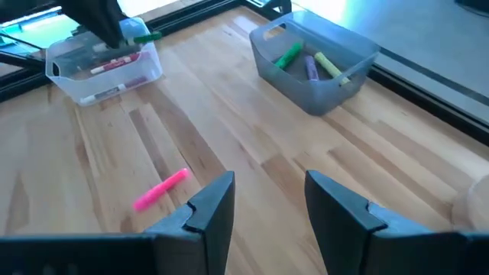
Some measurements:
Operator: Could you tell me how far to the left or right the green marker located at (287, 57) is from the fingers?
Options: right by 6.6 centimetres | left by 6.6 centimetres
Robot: right by 6.6 centimetres
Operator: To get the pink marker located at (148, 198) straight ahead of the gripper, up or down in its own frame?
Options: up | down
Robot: down
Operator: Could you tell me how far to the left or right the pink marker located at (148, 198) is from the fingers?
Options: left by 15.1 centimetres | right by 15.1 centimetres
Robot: left by 15.1 centimetres
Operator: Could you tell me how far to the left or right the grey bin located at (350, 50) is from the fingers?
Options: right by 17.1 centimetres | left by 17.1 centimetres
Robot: right by 17.1 centimetres
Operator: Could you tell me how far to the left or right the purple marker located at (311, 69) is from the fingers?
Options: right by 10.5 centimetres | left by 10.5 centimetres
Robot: right by 10.5 centimetres
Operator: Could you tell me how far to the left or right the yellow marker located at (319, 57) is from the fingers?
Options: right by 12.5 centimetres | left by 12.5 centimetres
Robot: right by 12.5 centimetres
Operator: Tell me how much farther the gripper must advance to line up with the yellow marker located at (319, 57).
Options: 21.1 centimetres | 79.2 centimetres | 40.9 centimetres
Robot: 40.9 centimetres
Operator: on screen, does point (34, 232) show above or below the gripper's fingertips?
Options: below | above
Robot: below
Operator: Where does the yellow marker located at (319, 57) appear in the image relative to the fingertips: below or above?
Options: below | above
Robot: above
